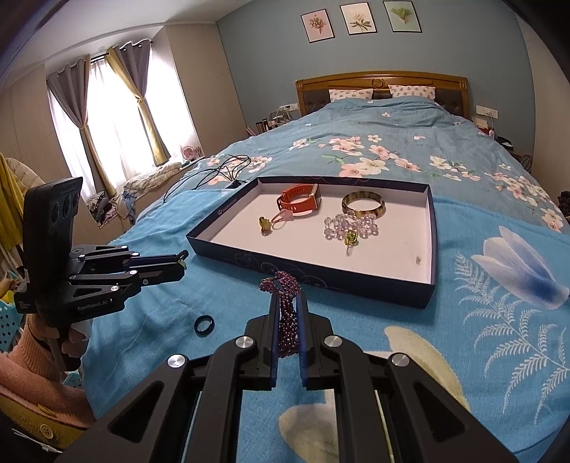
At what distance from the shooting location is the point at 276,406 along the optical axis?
0.416ft

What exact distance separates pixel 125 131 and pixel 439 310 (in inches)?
110.91

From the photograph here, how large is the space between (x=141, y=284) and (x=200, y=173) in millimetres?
958

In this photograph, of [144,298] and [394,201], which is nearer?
[144,298]

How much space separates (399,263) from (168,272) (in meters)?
0.224

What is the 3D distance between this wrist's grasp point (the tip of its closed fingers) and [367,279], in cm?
7.5

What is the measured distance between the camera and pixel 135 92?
60.91 inches

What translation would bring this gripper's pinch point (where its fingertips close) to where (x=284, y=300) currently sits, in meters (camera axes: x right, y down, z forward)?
(-0.002, -0.005, -0.004)

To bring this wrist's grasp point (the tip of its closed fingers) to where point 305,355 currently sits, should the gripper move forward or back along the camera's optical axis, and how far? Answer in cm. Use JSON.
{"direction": "back", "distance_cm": 5.4}

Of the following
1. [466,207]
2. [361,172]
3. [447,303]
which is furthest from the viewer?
[361,172]

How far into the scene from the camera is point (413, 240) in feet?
0.728

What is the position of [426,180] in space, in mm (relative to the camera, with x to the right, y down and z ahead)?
(360, -169, 460)

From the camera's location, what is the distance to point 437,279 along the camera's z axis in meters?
0.175

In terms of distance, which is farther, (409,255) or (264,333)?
(409,255)

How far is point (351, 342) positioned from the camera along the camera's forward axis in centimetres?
7.7

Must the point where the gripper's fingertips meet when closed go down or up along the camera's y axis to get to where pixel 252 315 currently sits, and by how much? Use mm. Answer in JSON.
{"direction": "down", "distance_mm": 28}

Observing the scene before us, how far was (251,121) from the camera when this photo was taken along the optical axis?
8.665ft

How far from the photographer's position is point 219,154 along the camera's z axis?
1214 mm

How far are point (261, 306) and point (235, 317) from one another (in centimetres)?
2.8

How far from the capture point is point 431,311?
15.3 cm

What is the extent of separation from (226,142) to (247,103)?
64.6cm

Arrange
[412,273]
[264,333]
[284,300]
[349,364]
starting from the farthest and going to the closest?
1. [412,273]
2. [284,300]
3. [264,333]
4. [349,364]

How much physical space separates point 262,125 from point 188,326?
8.361ft

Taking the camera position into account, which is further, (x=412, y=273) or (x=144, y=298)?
(x=144, y=298)

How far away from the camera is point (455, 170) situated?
0.535m

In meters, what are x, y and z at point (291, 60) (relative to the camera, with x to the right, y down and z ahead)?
(0.058, -2.098, 1.804)

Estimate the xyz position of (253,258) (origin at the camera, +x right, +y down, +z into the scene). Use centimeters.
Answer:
(-3.4, 1.2, 22.8)
